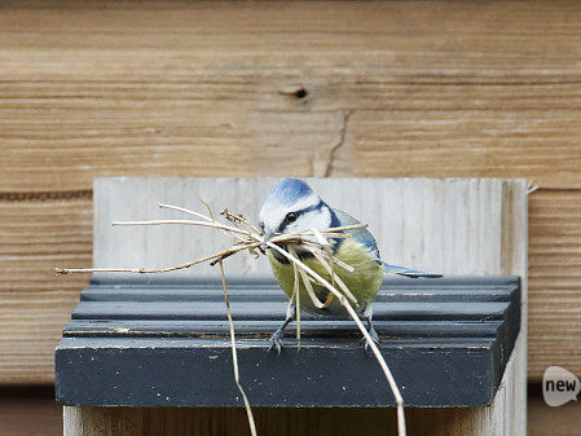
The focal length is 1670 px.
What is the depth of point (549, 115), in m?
0.753
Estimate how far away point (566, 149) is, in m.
0.754
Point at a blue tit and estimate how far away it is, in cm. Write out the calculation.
Position in the image: (343, 245)
Opposite edges: (269, 192), (377, 339)
Apparent span = √((377 - 269)² + (339 - 192)²) = 182 px
Physical span ≈ 6.6 cm
Distance = focal length · physical span / apparent span = 1670 · 6.6 / 182 = 60.6 cm
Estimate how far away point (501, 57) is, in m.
0.753
